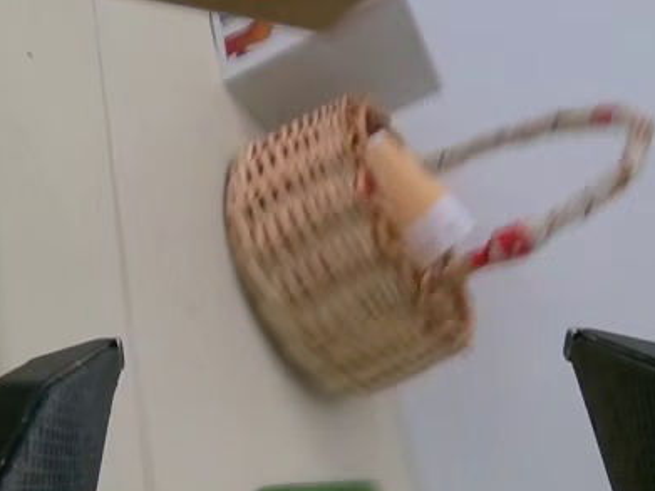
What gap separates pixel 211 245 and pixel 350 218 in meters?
0.077

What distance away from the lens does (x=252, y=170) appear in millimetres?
394

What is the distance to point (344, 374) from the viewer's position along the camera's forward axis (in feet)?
1.286

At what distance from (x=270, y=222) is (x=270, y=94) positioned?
6.03 inches

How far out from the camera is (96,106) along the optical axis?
30.1 cm

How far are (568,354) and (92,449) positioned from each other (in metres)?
0.075

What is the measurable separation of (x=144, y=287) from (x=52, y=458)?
21.3cm

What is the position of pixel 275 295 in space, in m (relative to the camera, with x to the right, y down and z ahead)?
(-0.029, 0.028, 0.366)

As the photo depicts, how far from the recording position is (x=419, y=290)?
36.7 centimetres

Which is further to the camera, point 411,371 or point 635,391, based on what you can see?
point 411,371

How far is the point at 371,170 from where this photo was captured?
37.1cm

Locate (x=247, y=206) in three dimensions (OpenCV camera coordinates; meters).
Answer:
(-0.046, -0.022, 0.380)

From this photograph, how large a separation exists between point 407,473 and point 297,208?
0.264 metres

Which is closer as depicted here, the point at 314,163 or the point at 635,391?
the point at 635,391

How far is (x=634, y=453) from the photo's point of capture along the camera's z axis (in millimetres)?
86

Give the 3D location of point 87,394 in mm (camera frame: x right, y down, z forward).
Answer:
(-32, 20, 84)

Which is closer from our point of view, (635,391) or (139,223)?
(635,391)

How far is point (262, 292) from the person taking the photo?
36.8 cm

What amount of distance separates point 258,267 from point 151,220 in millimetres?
77

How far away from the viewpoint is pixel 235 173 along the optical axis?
0.402m

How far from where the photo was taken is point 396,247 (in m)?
0.357
